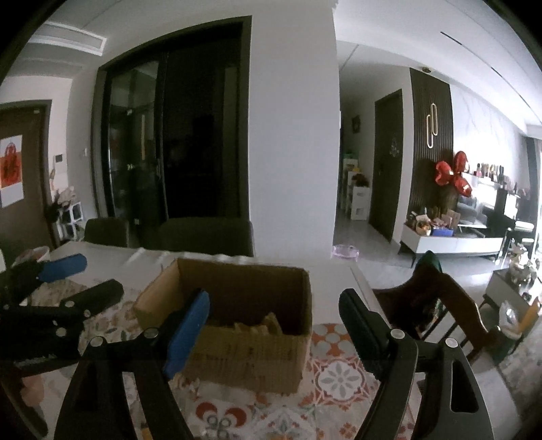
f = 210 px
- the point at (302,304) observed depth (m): 0.32
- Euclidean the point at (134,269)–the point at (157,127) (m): 1.30
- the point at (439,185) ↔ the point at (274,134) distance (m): 2.09
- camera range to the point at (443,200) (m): 1.90
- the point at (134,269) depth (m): 0.57
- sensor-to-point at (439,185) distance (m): 1.88
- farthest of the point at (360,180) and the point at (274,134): point at (360,180)
